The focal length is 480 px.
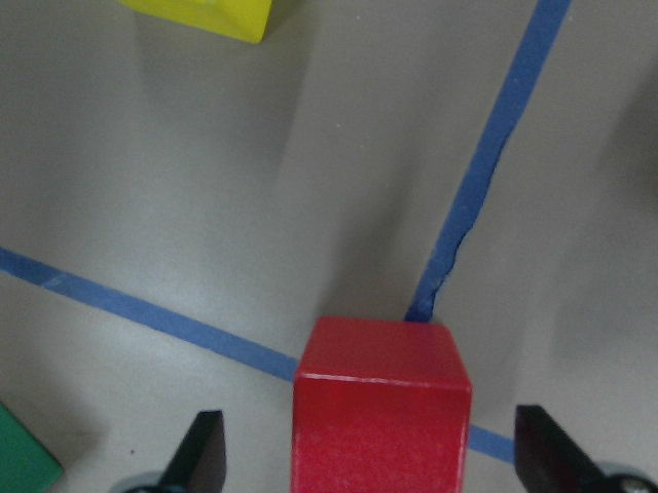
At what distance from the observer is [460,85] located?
15.9cm

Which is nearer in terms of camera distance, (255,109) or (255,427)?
(255,109)

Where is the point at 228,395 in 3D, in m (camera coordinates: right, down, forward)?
(-0.041, 0.059, 0.190)

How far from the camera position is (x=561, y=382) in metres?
0.175

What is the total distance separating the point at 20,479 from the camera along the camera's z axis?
188 millimetres

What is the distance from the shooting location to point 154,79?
0.169 m

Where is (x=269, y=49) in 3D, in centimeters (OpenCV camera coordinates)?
(-2.1, -6.7, 16.3)

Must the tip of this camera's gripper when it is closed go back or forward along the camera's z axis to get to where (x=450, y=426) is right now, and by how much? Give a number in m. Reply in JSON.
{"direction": "back", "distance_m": 0.030}

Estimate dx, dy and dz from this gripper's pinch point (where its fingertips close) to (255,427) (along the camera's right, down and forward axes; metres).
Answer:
(-0.042, 0.015, 0.031)

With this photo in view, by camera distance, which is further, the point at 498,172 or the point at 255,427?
the point at 255,427

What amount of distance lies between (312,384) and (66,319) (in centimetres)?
11.7

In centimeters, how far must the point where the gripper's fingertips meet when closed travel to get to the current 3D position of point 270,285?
5.8

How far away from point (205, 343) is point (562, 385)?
0.135 metres

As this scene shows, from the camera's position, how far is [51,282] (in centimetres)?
18.8

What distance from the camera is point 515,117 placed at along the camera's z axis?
15.9cm

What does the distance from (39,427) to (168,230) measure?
4.19 inches

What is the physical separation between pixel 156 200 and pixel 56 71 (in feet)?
0.191

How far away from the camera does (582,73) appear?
15.4 centimetres

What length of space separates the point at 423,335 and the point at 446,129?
0.231 ft

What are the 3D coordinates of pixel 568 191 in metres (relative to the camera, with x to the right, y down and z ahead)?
(0.080, -0.019, 0.162)

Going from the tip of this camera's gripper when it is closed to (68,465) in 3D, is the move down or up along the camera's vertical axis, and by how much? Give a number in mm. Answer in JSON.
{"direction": "down", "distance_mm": 36}

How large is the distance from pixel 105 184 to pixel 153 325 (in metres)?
0.057

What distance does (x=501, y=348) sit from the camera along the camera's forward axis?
0.573 feet

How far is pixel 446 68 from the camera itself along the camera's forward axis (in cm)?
15.8

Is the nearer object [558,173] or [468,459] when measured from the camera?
[558,173]
